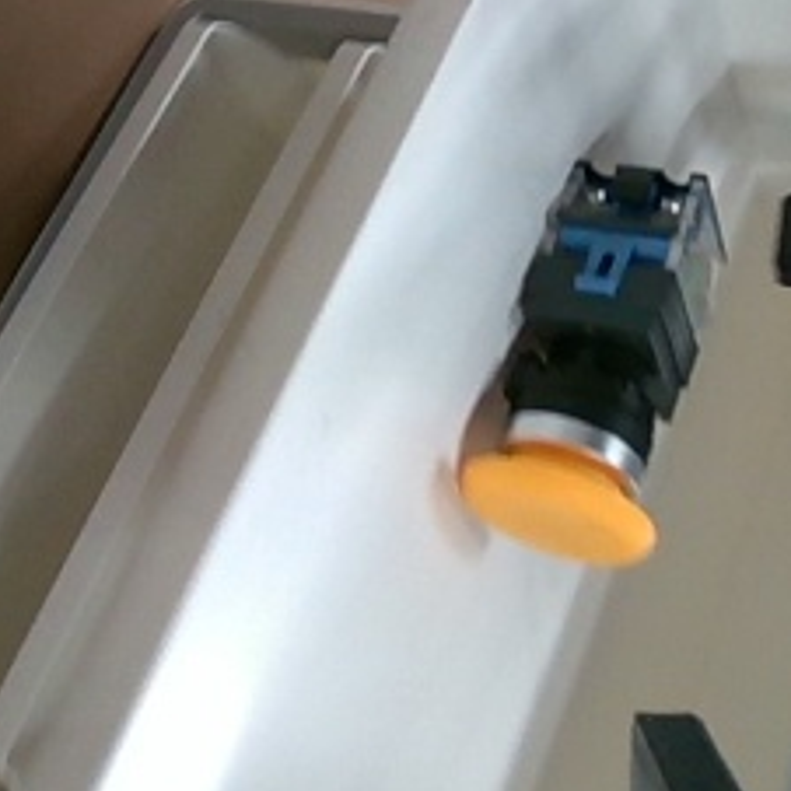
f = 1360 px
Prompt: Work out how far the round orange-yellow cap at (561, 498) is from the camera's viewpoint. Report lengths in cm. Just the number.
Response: 26.6

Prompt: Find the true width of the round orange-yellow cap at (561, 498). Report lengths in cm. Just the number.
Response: 4.0

